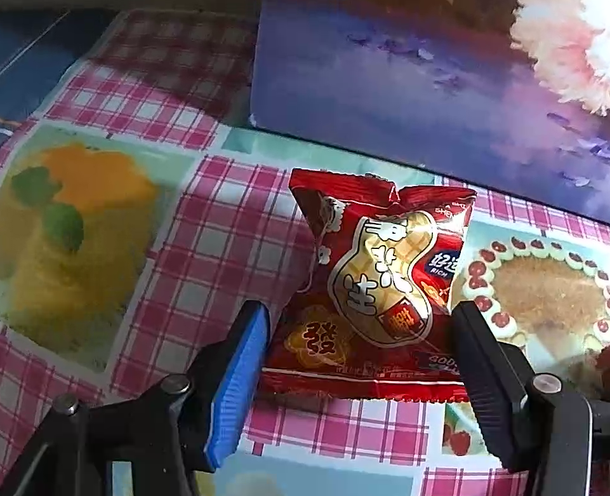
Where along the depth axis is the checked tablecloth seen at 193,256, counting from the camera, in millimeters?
~166 millimeters
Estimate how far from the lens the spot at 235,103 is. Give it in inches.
~8.5 inches
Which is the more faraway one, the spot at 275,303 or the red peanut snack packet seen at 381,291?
the spot at 275,303
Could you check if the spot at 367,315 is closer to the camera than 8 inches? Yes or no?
yes
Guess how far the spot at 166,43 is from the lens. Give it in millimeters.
~243 millimeters
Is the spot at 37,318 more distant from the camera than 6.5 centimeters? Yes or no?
yes
